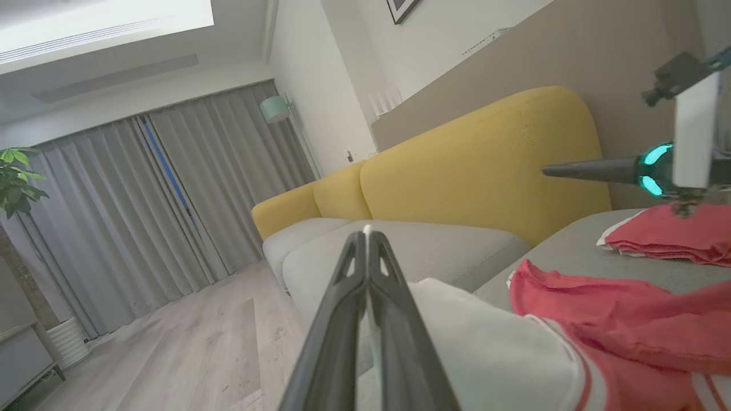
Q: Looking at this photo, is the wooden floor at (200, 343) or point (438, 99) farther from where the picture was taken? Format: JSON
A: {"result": "wooden floor at (200, 343)"}
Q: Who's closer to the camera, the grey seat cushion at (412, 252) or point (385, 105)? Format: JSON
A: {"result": "grey seat cushion at (412, 252)"}
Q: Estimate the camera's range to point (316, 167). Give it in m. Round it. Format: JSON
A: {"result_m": 3.4}
